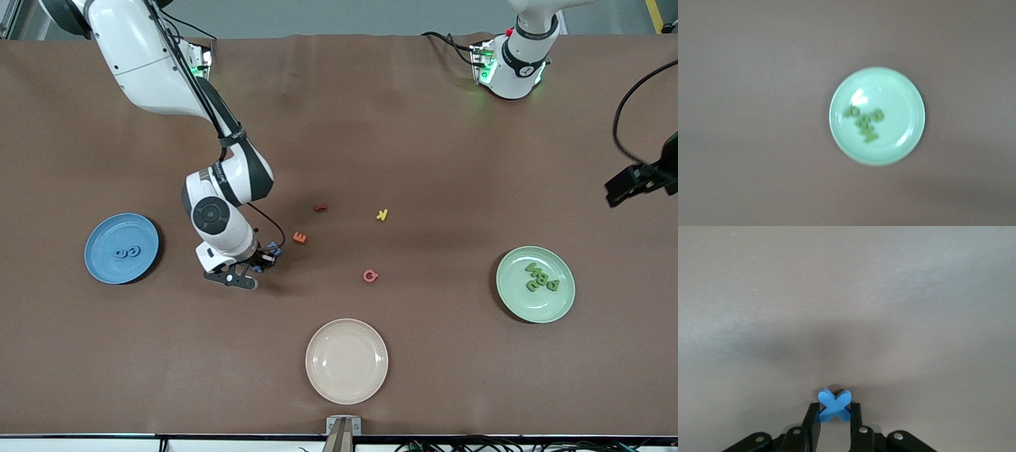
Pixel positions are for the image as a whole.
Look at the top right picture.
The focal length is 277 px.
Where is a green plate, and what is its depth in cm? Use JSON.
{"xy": [904, 104], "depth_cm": 58.4}
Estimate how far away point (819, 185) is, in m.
0.628
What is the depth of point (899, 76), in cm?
56.4
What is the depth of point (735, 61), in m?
0.601
